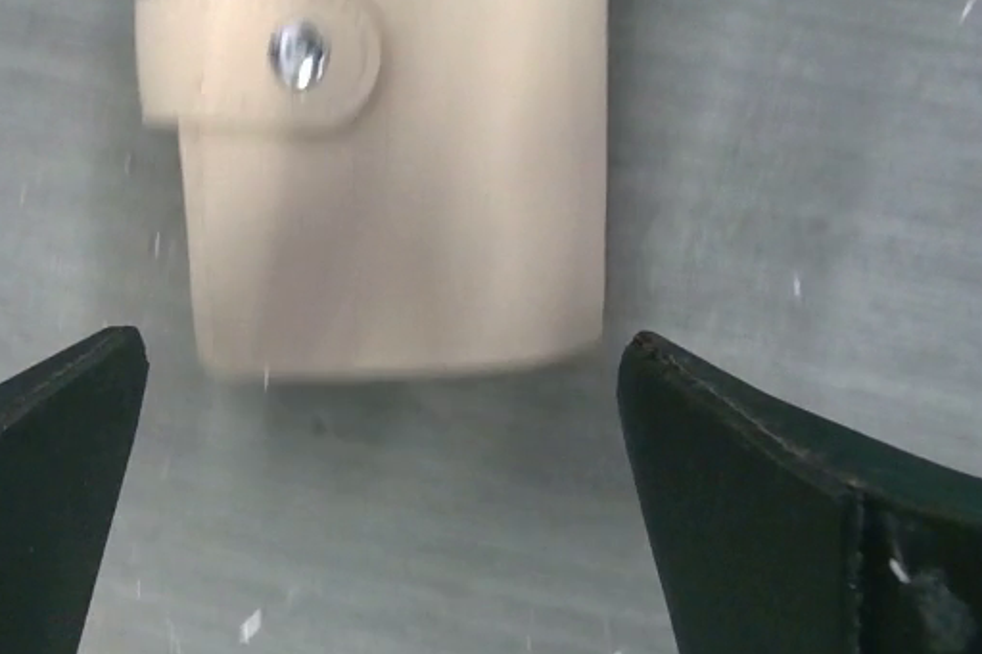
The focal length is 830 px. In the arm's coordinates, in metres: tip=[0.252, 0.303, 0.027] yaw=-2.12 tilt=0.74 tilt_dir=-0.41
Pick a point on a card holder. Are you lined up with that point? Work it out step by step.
Card holder: at (413, 202)
Where the gripper would land if lowered vertically: (373, 350)
Gap right in the image: about 0.007 m
Gap up in the image: about 0.028 m
Image right, in the arm's axes = (cos(yaw), sin(yaw)) = (cos(-2.12), sin(-2.12)) = (-0.522, -0.853)
Image up, in the arm's axes = (-sin(yaw), cos(yaw)) = (0.853, -0.522)
Move = gap right * image right + gap up * image up = 0.007 * (-0.522, -0.853) + 0.028 * (0.853, -0.522) = (0.020, -0.021) m
Goal = tip + move = (0.252, 0.303) + (0.020, -0.021) = (0.272, 0.282) m
Length of the move = sqrt(0.020^2 + (-0.021)^2) = 0.029 m
Lined up (within 0.02 m)? 0.029 >= 0.02, so no
